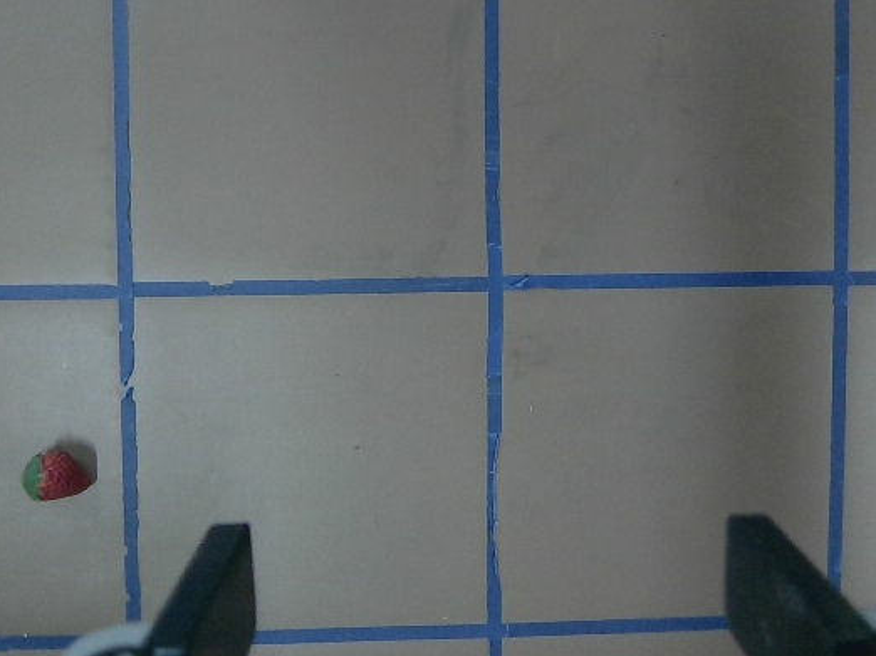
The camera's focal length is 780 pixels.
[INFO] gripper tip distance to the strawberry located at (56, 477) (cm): 41.8
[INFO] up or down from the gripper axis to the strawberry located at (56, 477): down
